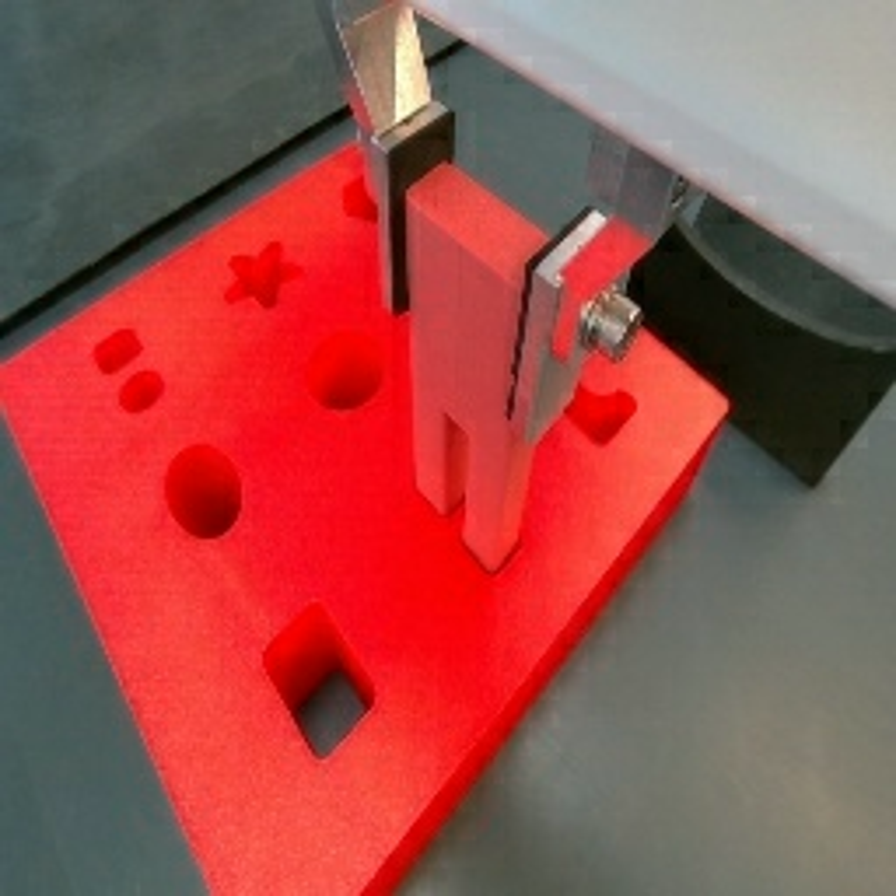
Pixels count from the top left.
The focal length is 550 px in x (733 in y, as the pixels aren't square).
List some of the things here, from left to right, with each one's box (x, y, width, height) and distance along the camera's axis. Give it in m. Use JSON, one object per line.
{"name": "red board with holes", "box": [0, 150, 724, 746], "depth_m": 0.209}
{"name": "black curved object", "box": [630, 200, 266, 286], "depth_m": 0.243}

